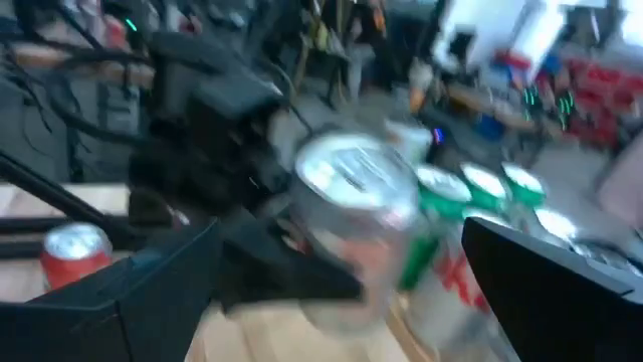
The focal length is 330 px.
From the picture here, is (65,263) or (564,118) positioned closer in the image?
(65,263)

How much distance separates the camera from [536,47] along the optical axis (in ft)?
12.112

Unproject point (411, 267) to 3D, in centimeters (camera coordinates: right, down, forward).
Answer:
(9.4, 9.1, 33.1)

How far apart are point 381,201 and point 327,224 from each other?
2.7 cm

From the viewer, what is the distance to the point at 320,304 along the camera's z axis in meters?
0.167

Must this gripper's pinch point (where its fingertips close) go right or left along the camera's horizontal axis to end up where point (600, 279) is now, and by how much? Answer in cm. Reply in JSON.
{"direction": "right", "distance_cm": 4.6}

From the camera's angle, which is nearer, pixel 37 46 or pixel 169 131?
pixel 169 131

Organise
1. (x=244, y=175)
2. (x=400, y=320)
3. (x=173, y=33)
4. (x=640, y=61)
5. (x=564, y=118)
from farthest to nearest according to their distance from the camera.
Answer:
(x=640, y=61) → (x=564, y=118) → (x=400, y=320) → (x=173, y=33) → (x=244, y=175)

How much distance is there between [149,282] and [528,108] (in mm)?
3672

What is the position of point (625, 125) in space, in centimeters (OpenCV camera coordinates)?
(369.1, -63.2, 388.8)

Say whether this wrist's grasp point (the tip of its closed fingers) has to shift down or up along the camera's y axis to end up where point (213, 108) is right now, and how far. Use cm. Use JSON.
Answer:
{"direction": "up", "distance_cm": 5.8}

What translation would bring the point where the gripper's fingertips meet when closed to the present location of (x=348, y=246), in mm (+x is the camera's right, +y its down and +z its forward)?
(3, 14, 45)

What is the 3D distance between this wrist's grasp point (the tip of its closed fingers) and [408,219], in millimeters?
56

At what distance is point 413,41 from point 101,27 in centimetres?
406.8

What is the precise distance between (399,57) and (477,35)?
1.113 m

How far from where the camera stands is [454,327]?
271mm

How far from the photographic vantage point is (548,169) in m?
4.300

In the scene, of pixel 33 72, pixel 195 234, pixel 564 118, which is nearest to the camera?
pixel 195 234

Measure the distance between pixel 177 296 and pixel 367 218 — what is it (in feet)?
0.291

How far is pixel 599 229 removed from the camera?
2973mm

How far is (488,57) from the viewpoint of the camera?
381.3cm

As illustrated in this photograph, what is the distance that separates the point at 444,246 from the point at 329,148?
162 mm

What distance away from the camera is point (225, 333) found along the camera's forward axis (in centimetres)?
43.1

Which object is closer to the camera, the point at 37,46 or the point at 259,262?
the point at 259,262

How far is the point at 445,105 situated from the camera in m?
3.649

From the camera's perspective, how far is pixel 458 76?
3.616 meters

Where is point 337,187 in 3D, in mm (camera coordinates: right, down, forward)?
(8, 4, 152)
